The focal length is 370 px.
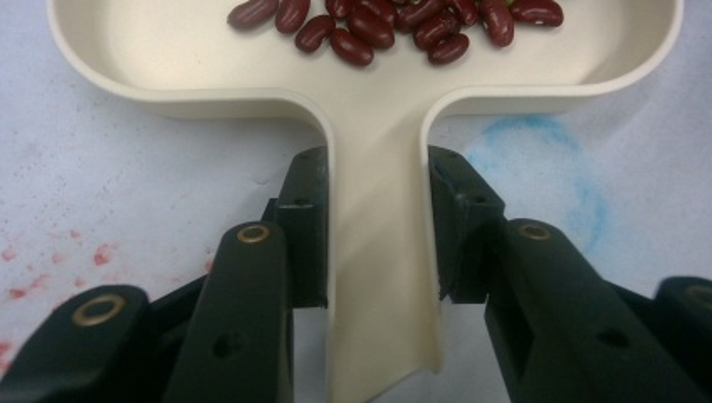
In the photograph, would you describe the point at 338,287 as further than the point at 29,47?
No

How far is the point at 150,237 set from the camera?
4.29 inches

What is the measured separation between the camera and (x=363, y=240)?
9.9 centimetres

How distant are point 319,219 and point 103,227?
7.8cm

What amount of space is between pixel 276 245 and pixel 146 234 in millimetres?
64

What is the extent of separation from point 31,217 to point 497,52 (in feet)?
0.494

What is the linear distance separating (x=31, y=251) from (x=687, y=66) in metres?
0.216

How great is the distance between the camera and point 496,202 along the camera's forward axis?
0.073m

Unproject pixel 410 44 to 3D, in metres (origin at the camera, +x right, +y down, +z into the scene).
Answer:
(0.017, -0.048, 0.111)

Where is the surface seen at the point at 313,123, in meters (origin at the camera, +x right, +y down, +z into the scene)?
(-0.012, -0.021, 0.100)

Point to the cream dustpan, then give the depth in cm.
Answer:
(370,93), 10.7 cm

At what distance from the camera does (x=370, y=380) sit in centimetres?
9.1

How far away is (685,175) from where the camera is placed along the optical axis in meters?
0.114

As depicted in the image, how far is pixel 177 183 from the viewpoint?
11.2 centimetres

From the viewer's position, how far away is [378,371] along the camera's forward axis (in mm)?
92

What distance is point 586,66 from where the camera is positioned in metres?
0.111
